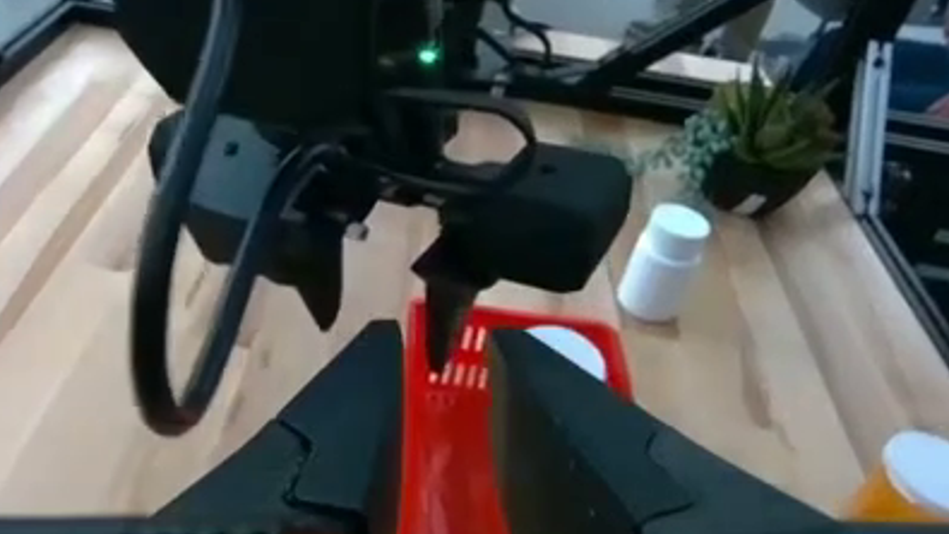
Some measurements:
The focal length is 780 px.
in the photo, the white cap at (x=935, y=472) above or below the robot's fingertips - Below.
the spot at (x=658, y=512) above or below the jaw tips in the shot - Below.
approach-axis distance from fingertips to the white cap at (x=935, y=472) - 200mm.
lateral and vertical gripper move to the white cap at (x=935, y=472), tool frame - Right: 244mm, down: 171mm.
